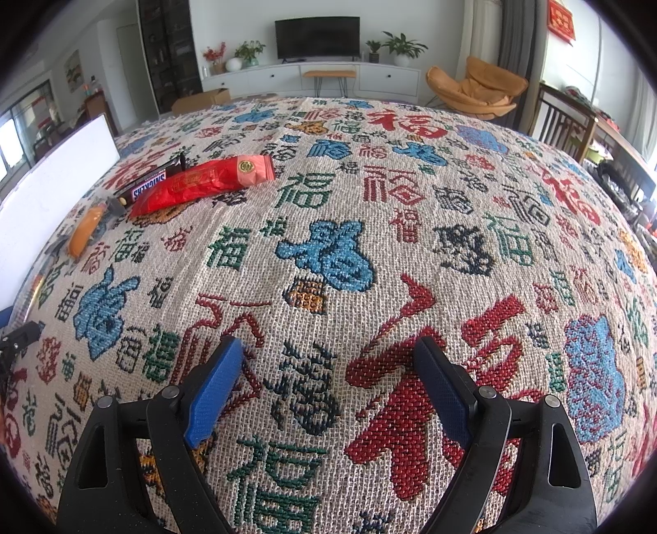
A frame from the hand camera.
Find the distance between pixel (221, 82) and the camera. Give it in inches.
81.0in, roughly.
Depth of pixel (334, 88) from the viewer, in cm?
201.1cm from the camera.
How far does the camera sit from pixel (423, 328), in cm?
Close to 12.2cm.
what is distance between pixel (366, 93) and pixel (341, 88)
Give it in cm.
About 24.7cm apart.
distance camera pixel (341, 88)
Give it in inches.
About 78.6in.
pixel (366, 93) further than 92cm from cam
Yes
